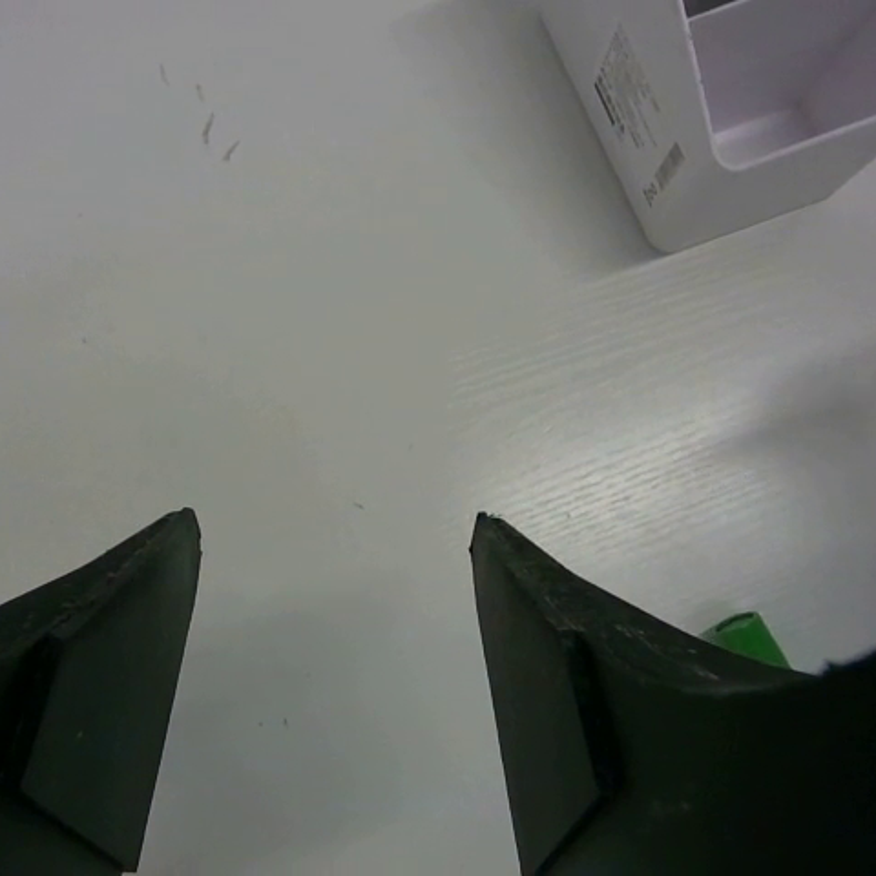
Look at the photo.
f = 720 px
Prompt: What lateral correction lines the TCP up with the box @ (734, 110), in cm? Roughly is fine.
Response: Right: 17 centimetres.

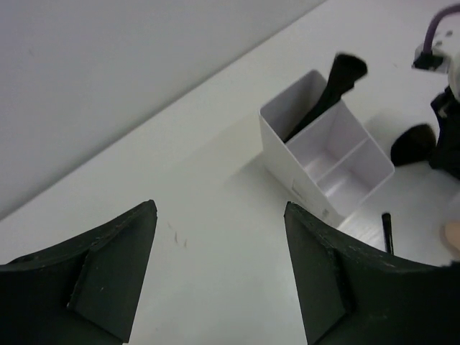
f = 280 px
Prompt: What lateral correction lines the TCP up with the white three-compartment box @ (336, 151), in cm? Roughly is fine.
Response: Right: 16 centimetres.

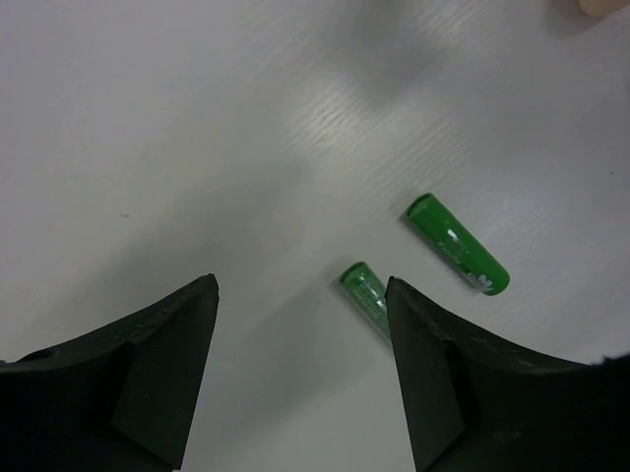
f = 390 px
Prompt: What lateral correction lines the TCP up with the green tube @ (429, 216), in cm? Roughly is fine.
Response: Right: 7 centimetres.

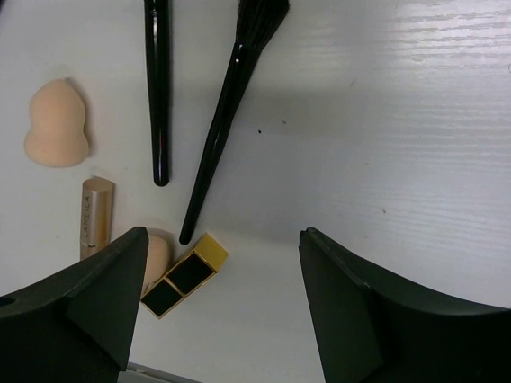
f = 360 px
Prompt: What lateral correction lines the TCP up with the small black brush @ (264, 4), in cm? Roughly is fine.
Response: Right: 2 centimetres.

